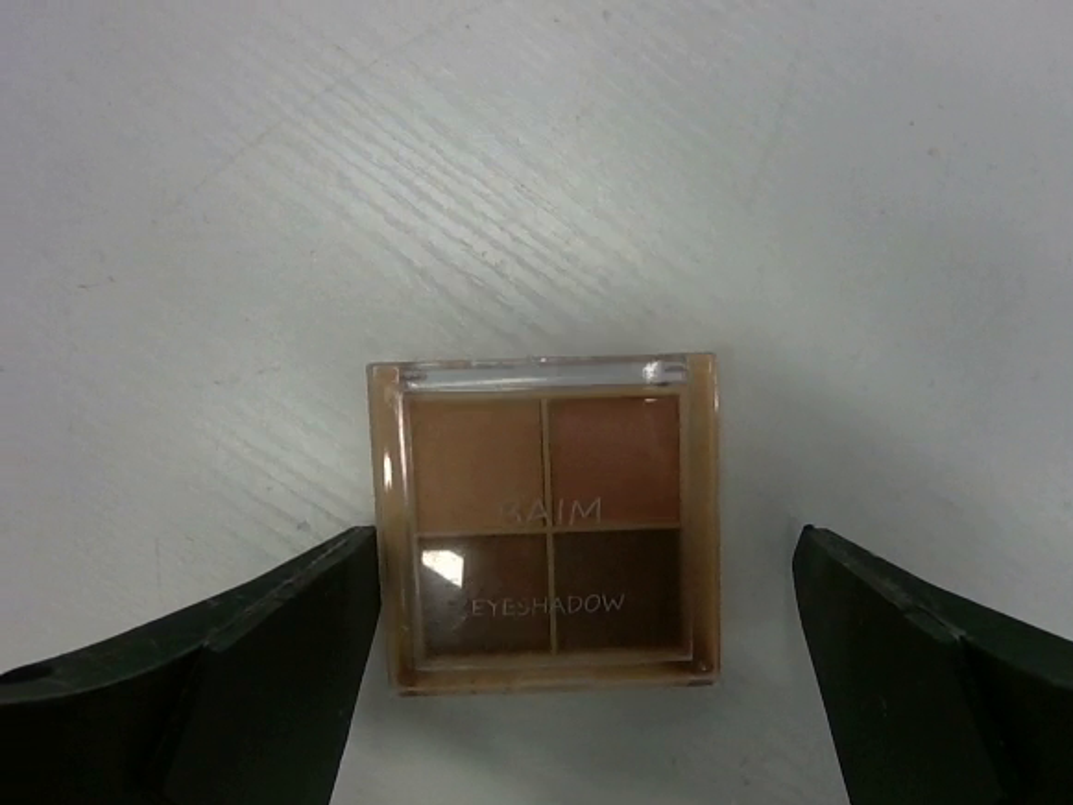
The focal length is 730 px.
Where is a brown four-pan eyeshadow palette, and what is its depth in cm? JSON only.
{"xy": [547, 488], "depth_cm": 14.1}
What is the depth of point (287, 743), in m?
0.103
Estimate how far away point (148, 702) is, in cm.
7.2
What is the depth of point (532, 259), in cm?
14.4
